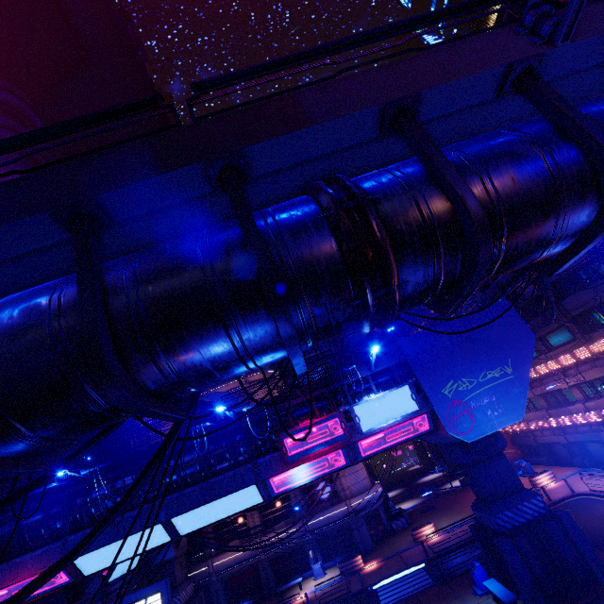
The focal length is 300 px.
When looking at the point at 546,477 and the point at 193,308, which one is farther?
the point at 546,477

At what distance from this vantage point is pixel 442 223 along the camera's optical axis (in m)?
2.94

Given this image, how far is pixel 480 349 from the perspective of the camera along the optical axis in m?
17.2

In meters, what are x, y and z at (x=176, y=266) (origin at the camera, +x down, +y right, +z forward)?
(-0.33, -1.19, 2.85)

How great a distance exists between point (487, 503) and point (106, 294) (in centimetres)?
2186

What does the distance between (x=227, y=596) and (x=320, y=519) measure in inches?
452

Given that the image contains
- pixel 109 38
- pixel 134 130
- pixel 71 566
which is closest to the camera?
pixel 71 566

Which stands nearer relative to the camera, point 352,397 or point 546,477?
point 352,397

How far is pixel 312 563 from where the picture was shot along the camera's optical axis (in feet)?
98.0

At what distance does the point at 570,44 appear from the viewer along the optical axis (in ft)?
11.0

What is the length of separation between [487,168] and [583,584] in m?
21.7

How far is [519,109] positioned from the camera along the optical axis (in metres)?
3.99

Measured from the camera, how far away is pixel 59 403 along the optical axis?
9.00ft

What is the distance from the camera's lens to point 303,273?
2826 millimetres

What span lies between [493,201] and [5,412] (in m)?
4.92

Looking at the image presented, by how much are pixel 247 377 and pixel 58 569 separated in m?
38.2

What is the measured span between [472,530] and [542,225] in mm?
22424

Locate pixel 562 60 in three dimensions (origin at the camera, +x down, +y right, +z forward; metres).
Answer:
(-2.79, 3.01, 3.50)

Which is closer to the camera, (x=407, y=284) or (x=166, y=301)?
(x=166, y=301)

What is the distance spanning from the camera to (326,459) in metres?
16.0

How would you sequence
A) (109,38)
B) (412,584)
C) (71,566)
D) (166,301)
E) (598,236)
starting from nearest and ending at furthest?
(166,301)
(598,236)
(71,566)
(412,584)
(109,38)

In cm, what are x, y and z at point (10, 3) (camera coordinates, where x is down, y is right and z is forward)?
(-3357, -3272, 3394)

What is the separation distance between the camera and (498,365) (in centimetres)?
1673
